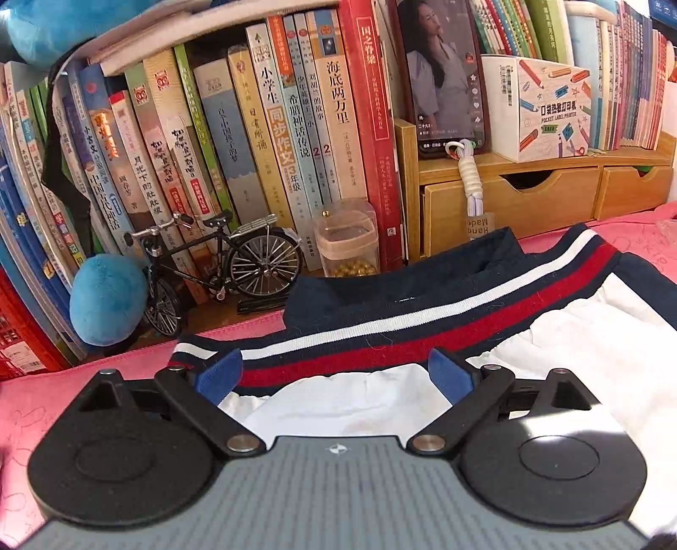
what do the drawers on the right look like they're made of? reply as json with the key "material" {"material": "wood"}
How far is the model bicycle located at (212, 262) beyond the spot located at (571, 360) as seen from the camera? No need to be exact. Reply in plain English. Relative to the camera, the model bicycle located at (212, 262) is deeper than the spot located at (571, 360) by 122 mm.
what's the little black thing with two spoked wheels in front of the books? it's a small model bicycle.
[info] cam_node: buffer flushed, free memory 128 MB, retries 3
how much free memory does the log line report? 128 MB
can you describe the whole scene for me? a white garment with navy, white and red striped trim lies on a pink surface, with a gripper reaching in from the bottom. behind it there's a row of books, a small model bicycle and a clear container. on the right, a phone and a white box sit on top of a wooden drawer unit with more books behind.
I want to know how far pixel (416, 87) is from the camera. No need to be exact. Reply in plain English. From the viewpoint of this photo, pixel (416, 87) is 221 mm away.
